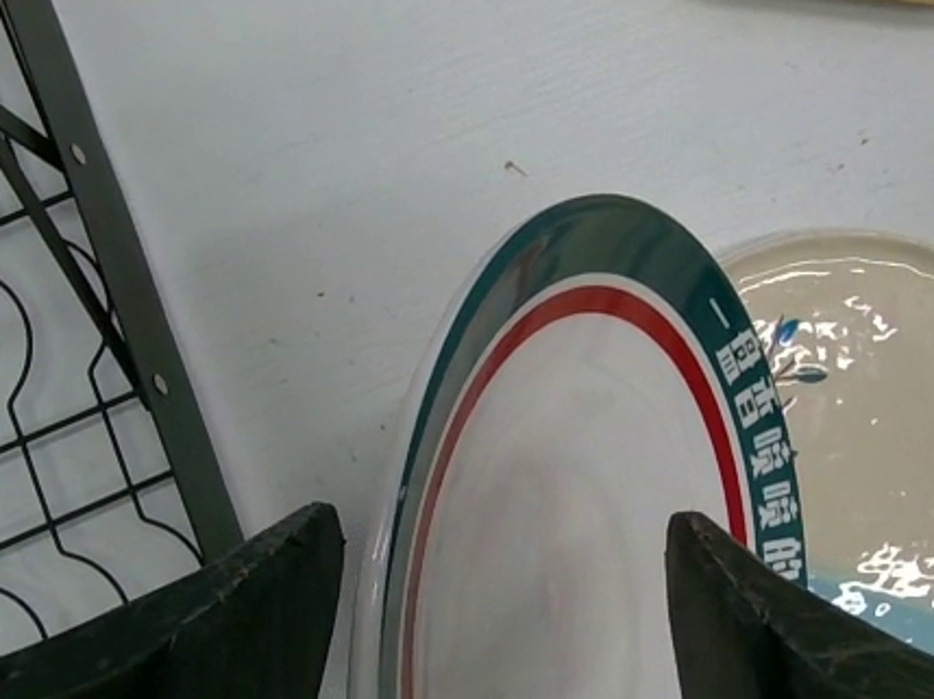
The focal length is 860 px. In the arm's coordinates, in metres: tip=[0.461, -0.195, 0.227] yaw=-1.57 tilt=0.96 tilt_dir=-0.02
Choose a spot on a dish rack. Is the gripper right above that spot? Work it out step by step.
Dish rack: pixel (35, 480)
Where the gripper would land: (500, 524)
Offset right in the picture ~ -0.193 m
Offset up in the picture ~ 0.010 m
Picture right, in the arm's axes = (cos(yaw), sin(yaw)) = (cos(-1.57), sin(-1.57)) = (0.001, -1.000)
Picture up, in the arm's axes = (-sin(yaw), cos(yaw)) = (1.000, 0.001)
Move = offset right * picture right + offset up * picture up = -0.193 * (0.001, -1.000) + 0.010 * (1.000, 0.001) = (0.010, 0.193) m
New position = tip + move = (0.461, -0.195) + (0.010, 0.193) = (0.471, -0.002) m
Distance to move = sqrt(0.010**2 + 0.193**2) = 0.193 m
Lined up (within 0.02 m)? 0.193 >= 0.02, so no
